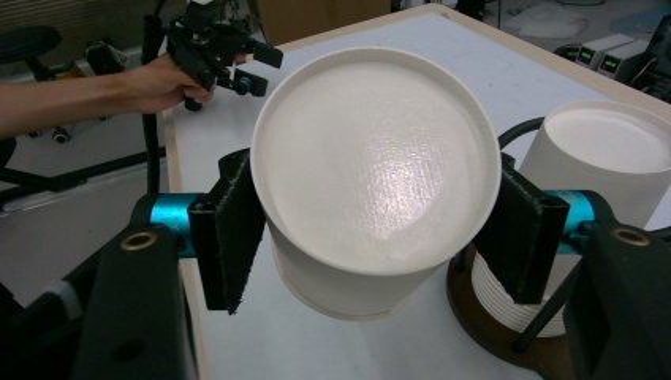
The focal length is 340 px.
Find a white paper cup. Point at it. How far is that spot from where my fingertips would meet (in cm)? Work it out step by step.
Where the fingertips would meet: at (362, 215), depth ~ 11.2 cm
White paper cup: at (375, 162), depth ~ 9.3 cm
Ahead = object depth - fingertip depth = 9.3 - 11.2 = -1.9 cm
Right of the fingertips ~ 0.2 cm
Down from the fingertips ~ -1.6 cm
Straight-line distance = sqrt(ahead**2 + right**2 + down**2) = sqrt((-1.9)**2 + 0.2**2 + (-1.6)**2) = 2.5 cm
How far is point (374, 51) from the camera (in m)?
0.097
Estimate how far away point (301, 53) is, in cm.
60.3
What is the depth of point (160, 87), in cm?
42.8
